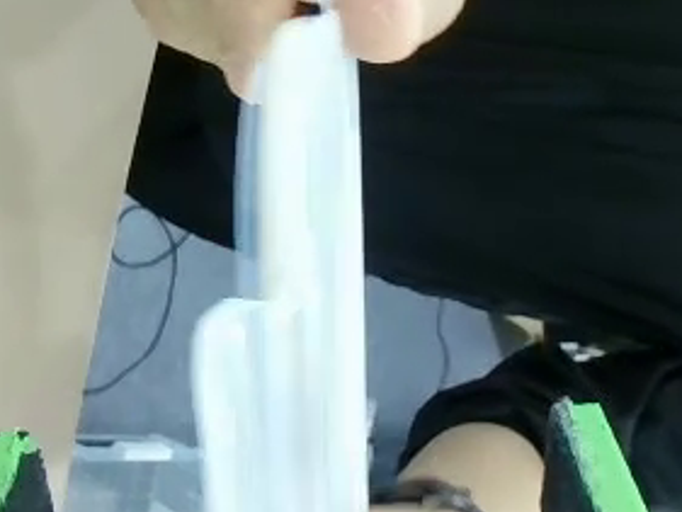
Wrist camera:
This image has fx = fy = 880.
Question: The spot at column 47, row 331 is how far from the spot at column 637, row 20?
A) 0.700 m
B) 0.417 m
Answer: B)

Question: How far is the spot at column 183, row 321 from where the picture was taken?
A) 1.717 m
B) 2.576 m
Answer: A)

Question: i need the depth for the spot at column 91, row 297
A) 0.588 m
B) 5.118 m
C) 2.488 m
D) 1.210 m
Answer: A)

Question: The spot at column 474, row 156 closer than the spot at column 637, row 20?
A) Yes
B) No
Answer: B)

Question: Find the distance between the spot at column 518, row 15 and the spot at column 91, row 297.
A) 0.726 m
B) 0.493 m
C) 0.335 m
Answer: C)

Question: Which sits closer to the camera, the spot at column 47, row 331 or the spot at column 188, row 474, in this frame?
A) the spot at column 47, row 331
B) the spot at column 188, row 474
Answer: A)

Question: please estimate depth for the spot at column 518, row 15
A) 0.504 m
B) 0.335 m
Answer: A)

